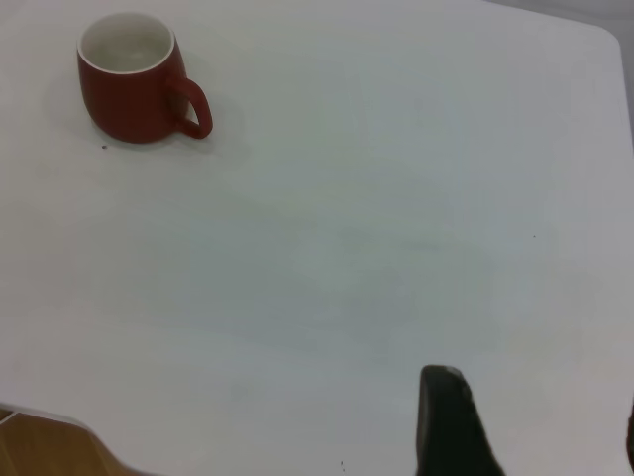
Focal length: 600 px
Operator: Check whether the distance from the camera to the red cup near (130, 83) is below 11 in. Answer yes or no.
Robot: no
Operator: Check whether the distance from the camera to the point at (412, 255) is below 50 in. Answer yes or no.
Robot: yes
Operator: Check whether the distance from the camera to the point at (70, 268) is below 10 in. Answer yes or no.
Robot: no
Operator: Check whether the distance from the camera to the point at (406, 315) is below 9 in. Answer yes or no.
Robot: no
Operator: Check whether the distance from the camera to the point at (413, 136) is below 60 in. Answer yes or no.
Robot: yes
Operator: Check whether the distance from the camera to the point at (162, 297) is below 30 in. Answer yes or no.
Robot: yes
